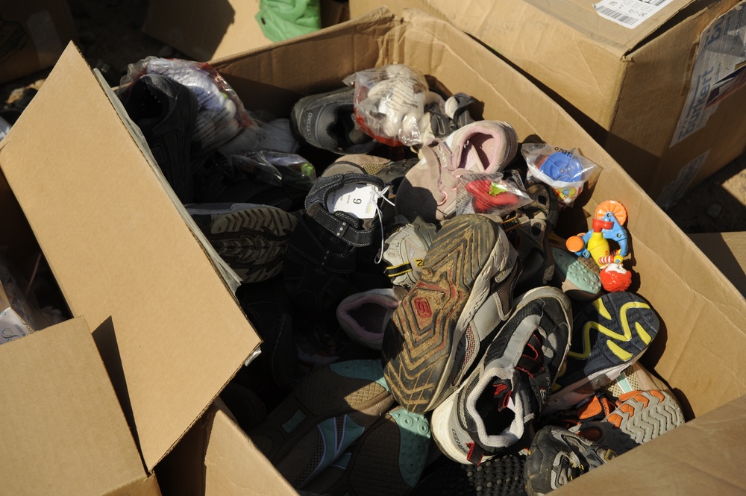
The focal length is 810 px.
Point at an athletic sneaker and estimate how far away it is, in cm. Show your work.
Location: (445, 311)
Edge pixels: (400, 403), (489, 218)
Span in the image = √((489 − 400)² + (403 − 218)²) = 205 px
Physical span ≈ 22.0 cm
Depth = focal length × physical span / span in the image = 810 × 22.0 / 205 = 86.9 cm
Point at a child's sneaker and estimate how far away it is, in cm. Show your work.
Location: (507, 381)
Edge pixels: (455, 460), (564, 294)
Span in the image = √((564 − 455)² + (460 − 294)²) = 199 px
Physical span ≈ 20.9 cm
Depth = focal length × physical span / span in the image = 810 × 20.9 / 199 = 85.1 cm
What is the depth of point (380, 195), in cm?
93.0
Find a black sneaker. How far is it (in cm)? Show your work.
Location: (331, 236)
Edge pixels: (301, 308), (358, 166)
Span in the image = √((358 − 301)² + (308 − 166)²) = 153 px
Physical span ≈ 17.8 cm
Depth = focal length × physical span / span in the image = 810 × 17.8 / 153 = 94.2 cm
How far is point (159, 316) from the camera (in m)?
0.75
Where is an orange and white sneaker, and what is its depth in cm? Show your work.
Location: (634, 421)
Edge pixels: (571, 431), (679, 406)
Span in the image = √((679 − 571)² + (431 − 406)²) = 111 px
Physical span ≈ 11.9 cm
Depth = focal length × physical span / span in the image = 810 × 11.9 / 111 = 86.8 cm
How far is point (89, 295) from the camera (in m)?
0.81
